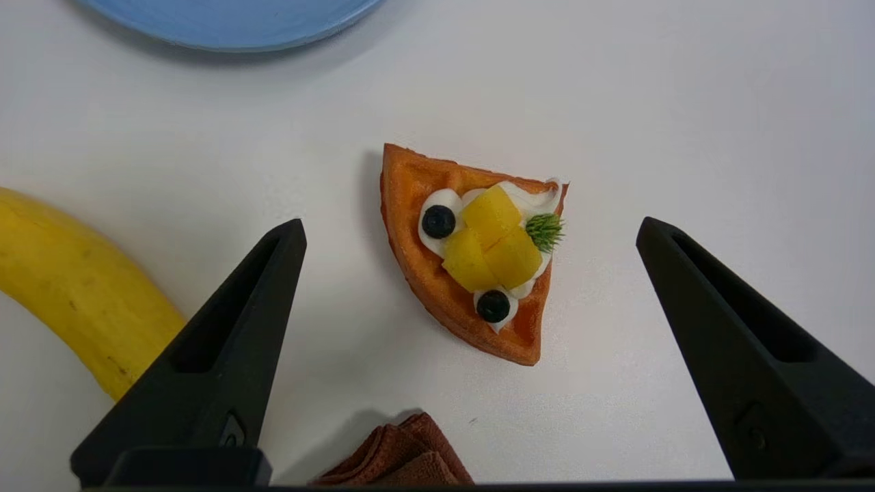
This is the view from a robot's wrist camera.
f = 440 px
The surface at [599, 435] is 0.0 cm above the work surface.
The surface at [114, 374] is 3.5 cm above the work surface.
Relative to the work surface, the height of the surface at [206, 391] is 13.9 cm.
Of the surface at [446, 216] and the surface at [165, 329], the surface at [165, 329] is lower.
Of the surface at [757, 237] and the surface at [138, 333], the surface at [757, 237] is lower.
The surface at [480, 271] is 5.1 cm above the work surface.
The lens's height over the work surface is 21.3 cm.
